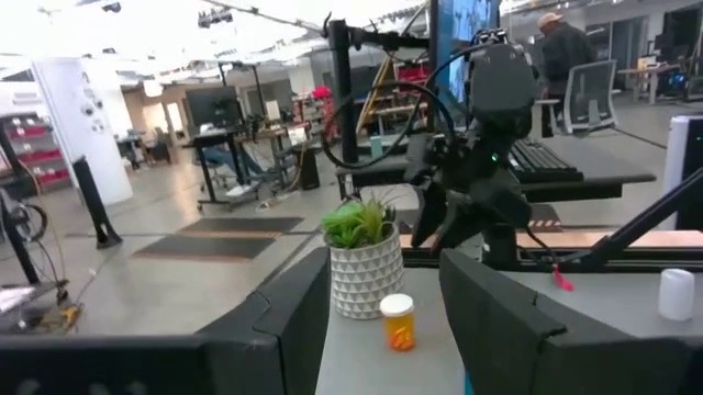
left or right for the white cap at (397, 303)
right
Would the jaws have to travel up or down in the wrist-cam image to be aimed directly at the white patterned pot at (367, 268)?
down
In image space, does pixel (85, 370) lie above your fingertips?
no
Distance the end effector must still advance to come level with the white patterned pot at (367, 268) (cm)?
36.4
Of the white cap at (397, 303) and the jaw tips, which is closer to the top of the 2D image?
the jaw tips
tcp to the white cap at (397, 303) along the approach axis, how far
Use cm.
30.3
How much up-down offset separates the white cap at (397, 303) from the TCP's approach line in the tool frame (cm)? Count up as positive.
-23.5
